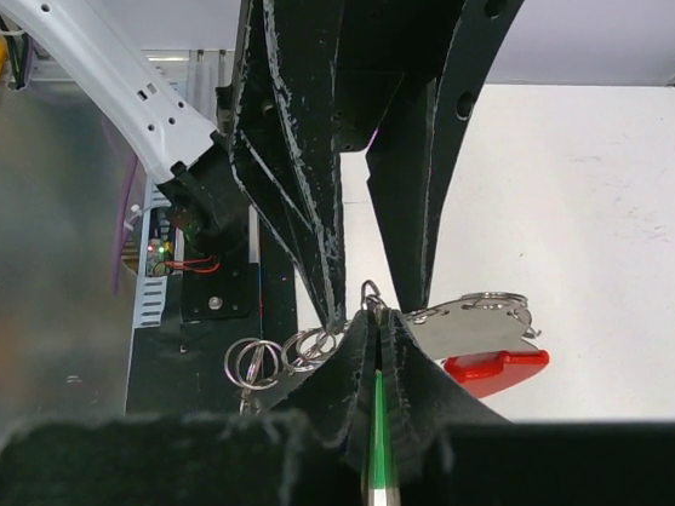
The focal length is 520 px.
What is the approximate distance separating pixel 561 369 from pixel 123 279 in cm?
48.1

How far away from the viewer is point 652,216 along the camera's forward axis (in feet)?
2.150

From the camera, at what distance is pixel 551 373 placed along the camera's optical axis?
1.786 ft

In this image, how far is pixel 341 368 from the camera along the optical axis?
98mm

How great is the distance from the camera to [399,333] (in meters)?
0.119

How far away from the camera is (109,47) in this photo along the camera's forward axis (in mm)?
449

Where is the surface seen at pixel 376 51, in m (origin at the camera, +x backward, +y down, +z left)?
(-0.176, -0.068, -0.013)

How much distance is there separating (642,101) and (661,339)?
39.9 cm

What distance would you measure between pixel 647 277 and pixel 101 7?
2.105ft

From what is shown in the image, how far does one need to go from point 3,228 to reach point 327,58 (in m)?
0.577

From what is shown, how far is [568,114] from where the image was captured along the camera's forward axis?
0.737m

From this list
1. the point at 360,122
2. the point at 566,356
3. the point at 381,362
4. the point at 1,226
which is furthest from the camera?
the point at 1,226

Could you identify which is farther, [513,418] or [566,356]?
[566,356]

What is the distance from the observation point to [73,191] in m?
0.626

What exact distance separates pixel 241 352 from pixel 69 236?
0.789 feet

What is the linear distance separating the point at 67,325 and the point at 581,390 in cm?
53.6

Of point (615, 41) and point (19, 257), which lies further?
point (615, 41)

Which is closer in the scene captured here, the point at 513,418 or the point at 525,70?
the point at 513,418

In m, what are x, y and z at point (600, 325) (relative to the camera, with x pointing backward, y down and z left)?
(-0.575, 0.083, -0.303)

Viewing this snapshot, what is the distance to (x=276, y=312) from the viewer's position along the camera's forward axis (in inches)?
22.35

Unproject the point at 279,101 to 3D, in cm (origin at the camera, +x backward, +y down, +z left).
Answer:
(-15.5, -4.4, 1.7)

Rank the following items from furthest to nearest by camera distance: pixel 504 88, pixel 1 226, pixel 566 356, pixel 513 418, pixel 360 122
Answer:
1. pixel 504 88
2. pixel 1 226
3. pixel 566 356
4. pixel 513 418
5. pixel 360 122

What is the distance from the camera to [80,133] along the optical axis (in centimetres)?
66.8
